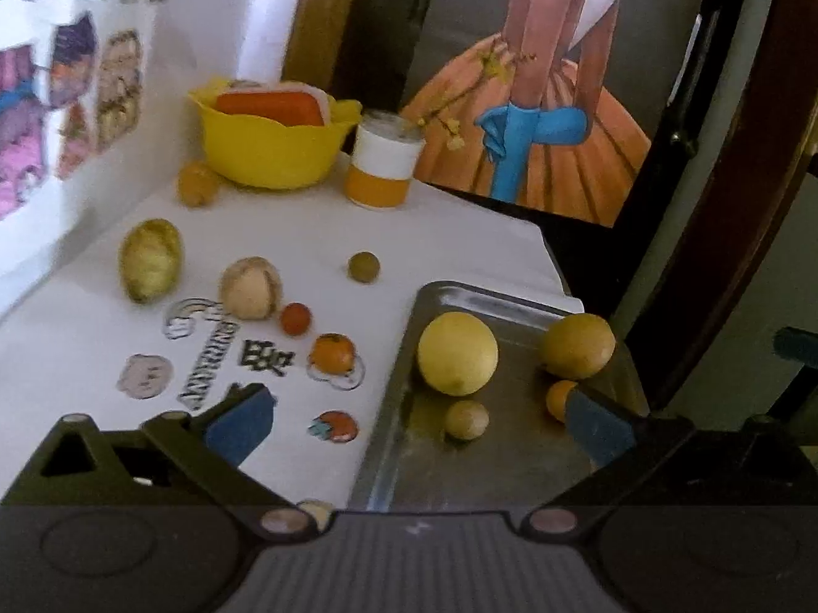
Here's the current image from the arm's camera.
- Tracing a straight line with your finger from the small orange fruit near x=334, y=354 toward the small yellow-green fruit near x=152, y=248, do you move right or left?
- Left.
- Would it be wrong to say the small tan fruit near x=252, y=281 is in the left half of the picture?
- No.
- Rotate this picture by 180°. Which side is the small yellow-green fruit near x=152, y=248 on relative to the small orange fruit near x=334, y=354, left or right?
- Right.
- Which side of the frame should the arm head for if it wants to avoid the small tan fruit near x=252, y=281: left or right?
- Right.
